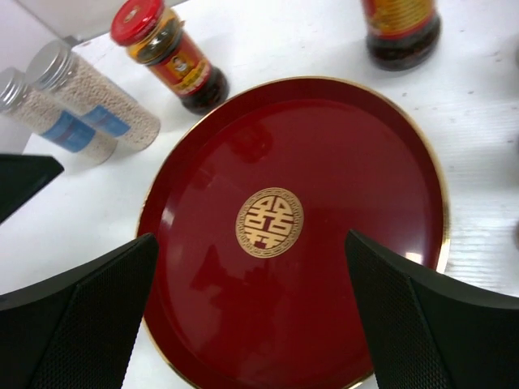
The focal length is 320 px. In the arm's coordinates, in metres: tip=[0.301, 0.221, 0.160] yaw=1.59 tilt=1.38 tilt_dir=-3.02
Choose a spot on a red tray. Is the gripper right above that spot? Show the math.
Red tray: at (305, 160)
Going straight down, the gripper lands at: (334, 290)
Offset right in the picture ≈ -0.013 m
Offset up in the picture ≈ 0.126 m
Picture right, in the arm's axes = (cos(yaw), sin(yaw)) = (cos(1.59), sin(1.59)) = (-0.019, 1.000)
Picture up, in the arm's axes = (-sin(yaw), cos(yaw)) = (-1.000, -0.019)
Move = offset right · picture right + offset up · picture up = -0.013 · (-0.019, 1.000) + 0.126 · (-1.000, -0.019) = (-0.126, -0.015) m
New position = tip + move = (0.301, 0.221) + (-0.126, -0.015) = (0.175, 0.206) m
Distance to move = √((-0.126)² + (-0.015)²) = 0.127 m
Lined up (within 0.02 m)? 0.127 ≥ 0.02, so no
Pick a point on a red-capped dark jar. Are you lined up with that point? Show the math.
Red-capped dark jar: at (147, 27)
Going straight down, the gripper lands at: (334, 290)
Offset right in the picture ≈ -0.114 m
Offset up in the picture ≈ 0.232 m
Picture right, in the arm's axes = (cos(yaw), sin(yaw)) = (cos(1.59), sin(1.59)) = (-0.019, 1.000)
Picture up, in the arm's axes = (-sin(yaw), cos(yaw)) = (-1.000, -0.019)
Move = offset right · picture right + offset up · picture up = -0.114 · (-0.019, 1.000) + 0.232 · (-1.000, -0.019) = (-0.230, -0.118) m
New position = tip + move = (0.301, 0.221) + (-0.230, -0.118) = (0.071, 0.103) m
Distance to move = √((-0.230)² + (-0.118)²) = 0.259 m
Lined up (within 0.02 m)? 0.259 ≥ 0.02, so no
